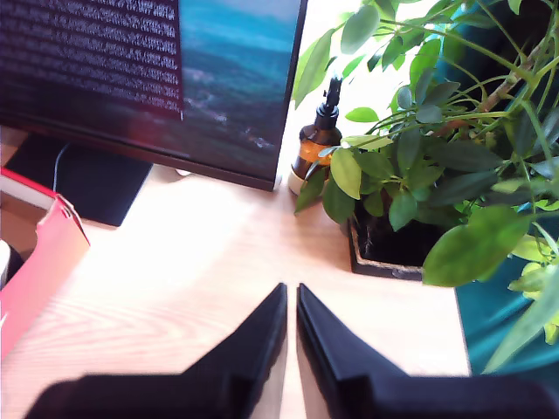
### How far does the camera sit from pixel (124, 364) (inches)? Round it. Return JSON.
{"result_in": 17}

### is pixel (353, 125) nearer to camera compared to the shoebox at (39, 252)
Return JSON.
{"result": false}

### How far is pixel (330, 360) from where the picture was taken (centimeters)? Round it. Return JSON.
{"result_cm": 8}

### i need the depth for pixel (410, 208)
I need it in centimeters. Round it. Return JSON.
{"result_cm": 39}

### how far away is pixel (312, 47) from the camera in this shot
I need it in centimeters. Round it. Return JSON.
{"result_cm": 38}

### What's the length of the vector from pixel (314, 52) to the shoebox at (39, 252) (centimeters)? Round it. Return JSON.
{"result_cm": 33}

